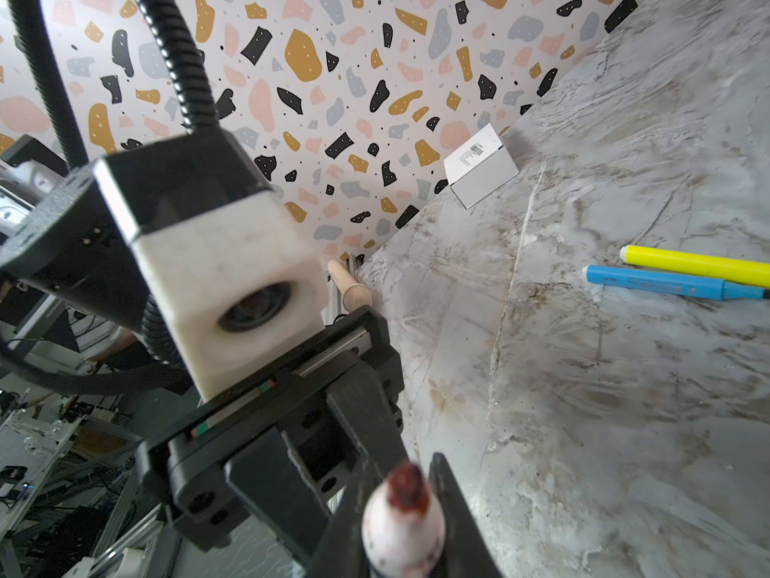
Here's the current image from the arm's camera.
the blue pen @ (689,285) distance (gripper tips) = 0.26 m.
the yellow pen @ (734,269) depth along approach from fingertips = 0.15 m.
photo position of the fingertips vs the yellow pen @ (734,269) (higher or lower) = Lower.
